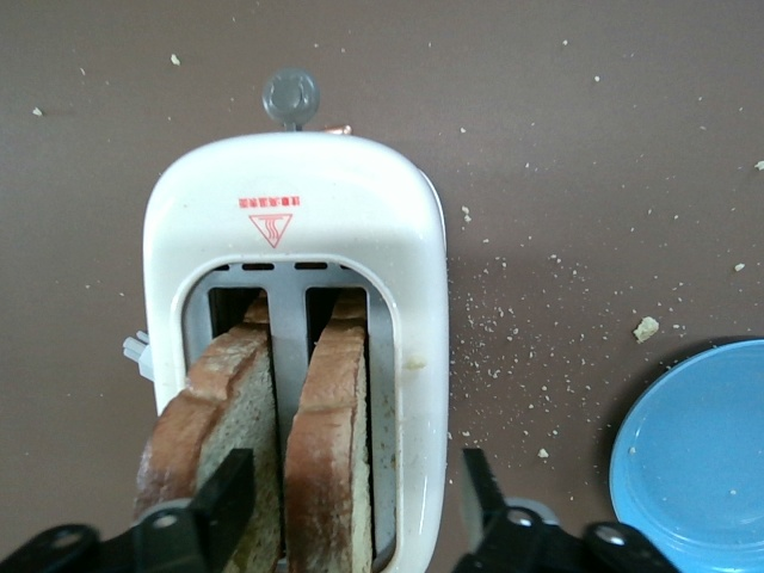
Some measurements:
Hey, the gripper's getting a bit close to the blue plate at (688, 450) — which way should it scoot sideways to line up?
Right.
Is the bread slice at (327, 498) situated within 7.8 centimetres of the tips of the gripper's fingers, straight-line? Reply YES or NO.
YES.
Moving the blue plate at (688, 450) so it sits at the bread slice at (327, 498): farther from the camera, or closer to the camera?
Closer.
